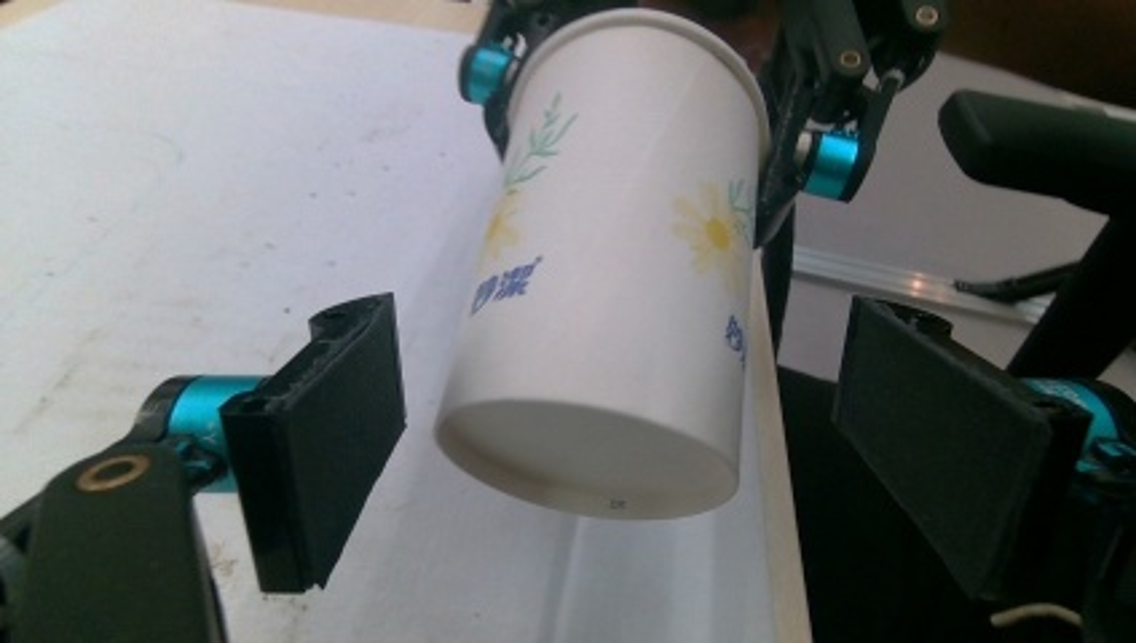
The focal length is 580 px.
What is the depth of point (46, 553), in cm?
5.1
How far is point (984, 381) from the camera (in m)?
0.071
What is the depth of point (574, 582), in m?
0.180
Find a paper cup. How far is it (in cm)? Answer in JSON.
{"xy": [590, 421], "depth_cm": 9.8}
